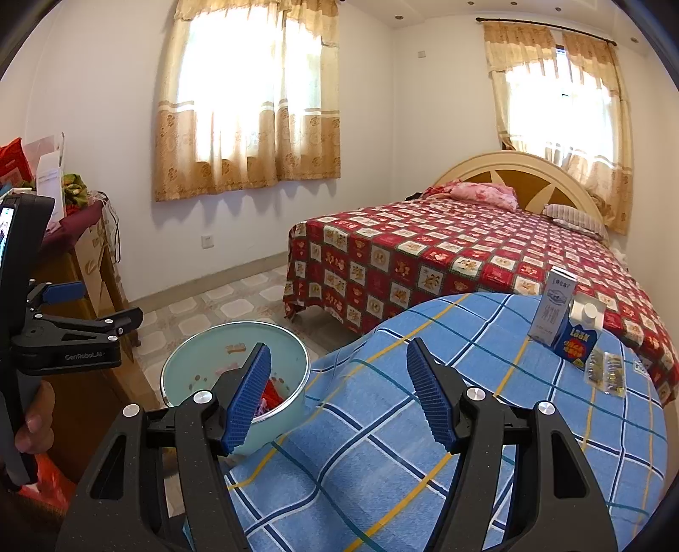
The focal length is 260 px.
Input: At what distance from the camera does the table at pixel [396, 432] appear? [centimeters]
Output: 22.9
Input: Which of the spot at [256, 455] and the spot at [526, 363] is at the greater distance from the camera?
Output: spot at [526, 363]
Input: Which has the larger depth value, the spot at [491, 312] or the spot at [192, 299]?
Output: spot at [192, 299]
